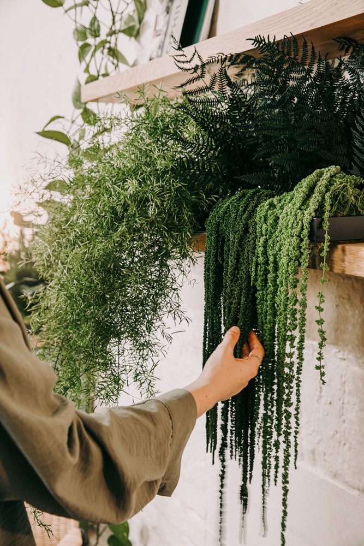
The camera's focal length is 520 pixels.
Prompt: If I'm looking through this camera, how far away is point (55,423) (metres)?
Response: 0.464 meters

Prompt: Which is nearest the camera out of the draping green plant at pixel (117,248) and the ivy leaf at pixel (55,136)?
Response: the draping green plant

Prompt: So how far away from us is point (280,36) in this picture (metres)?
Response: 0.628 meters

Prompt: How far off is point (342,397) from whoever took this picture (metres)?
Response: 0.737 meters

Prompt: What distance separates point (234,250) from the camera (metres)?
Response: 0.597 meters

